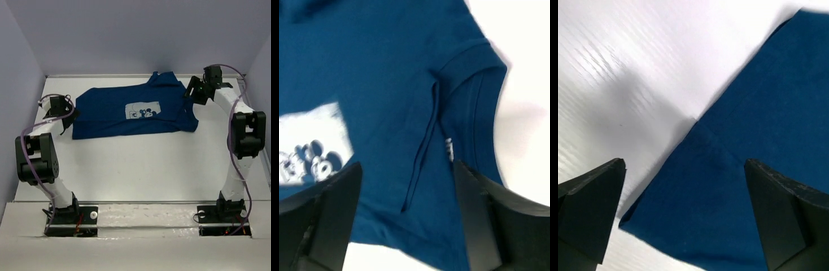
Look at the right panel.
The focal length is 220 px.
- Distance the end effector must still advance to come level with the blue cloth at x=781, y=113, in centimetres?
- 8 centimetres
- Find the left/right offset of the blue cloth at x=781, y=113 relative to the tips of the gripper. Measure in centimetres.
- right: 10 centimetres
